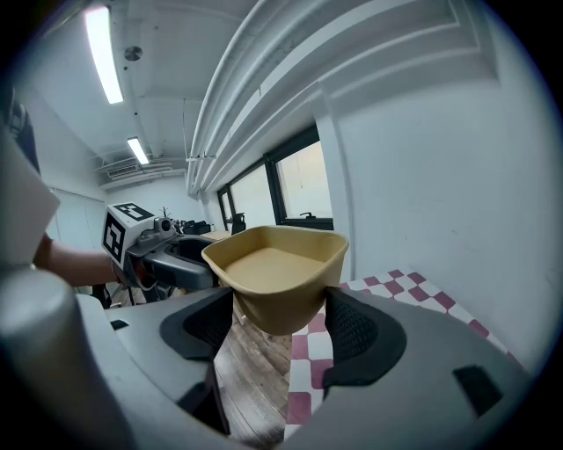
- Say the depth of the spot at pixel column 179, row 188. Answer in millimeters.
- 3436 mm
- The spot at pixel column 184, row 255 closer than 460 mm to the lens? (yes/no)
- yes
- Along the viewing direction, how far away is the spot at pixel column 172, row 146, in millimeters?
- 2610 mm
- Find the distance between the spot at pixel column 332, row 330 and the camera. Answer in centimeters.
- 7.1 cm
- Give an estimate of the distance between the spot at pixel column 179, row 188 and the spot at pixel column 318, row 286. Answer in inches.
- 185.0 in
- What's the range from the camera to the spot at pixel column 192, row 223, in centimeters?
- 319.6 cm
